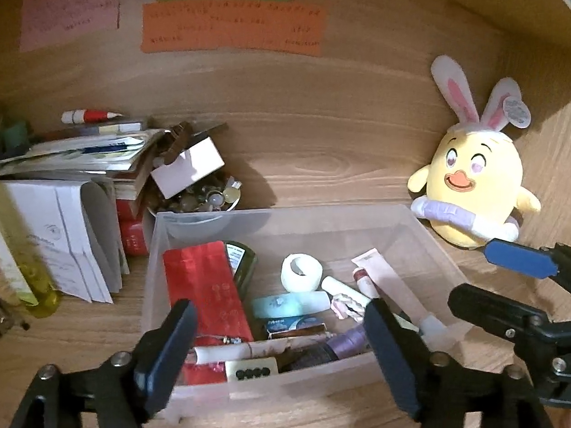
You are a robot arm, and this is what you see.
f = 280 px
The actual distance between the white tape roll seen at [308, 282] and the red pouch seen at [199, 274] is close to 10 cm.
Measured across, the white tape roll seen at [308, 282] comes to 4 cm.
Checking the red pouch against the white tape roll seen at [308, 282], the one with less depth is the red pouch.
